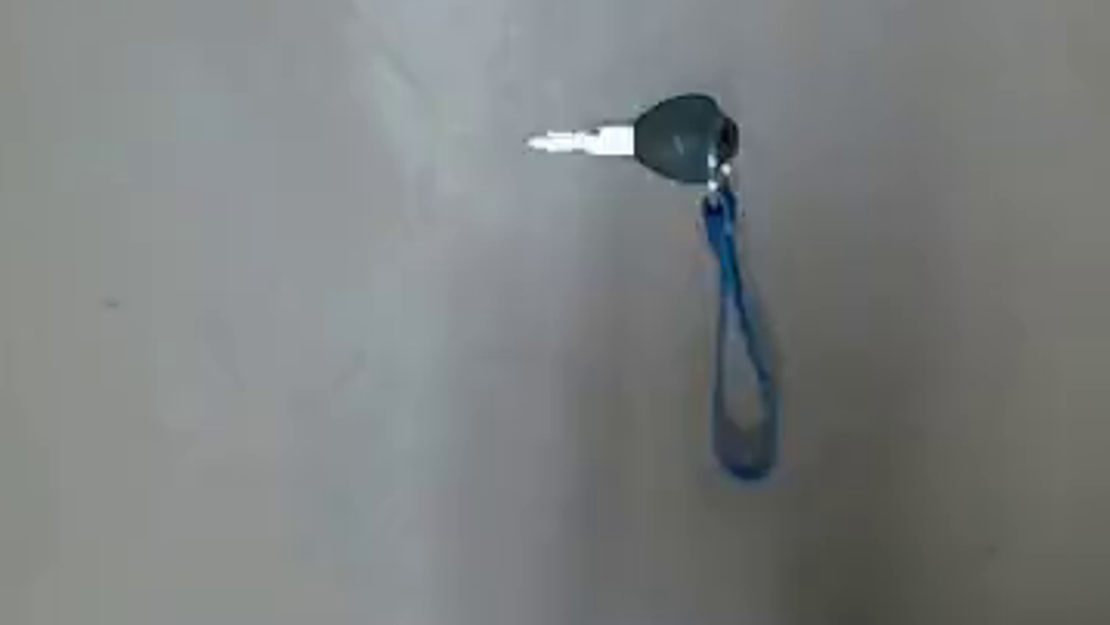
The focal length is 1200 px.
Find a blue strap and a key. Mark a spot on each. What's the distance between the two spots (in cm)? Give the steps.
Blue strap: at (743, 447), depth ≈ 39.9 cm
Key: at (681, 137), depth ≈ 38.1 cm
Gap across the image ≈ 10.2 cm
Depth gap = 39.9 - 38.1 = 1.8 cm
Distance = sqrt(gap across the image^2 + depth gap^2) = sqrt(10.2^2 + 1.8^2) = 10.4 cm
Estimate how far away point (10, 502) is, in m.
0.387
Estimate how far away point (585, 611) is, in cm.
40.4
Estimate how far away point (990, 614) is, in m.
0.412
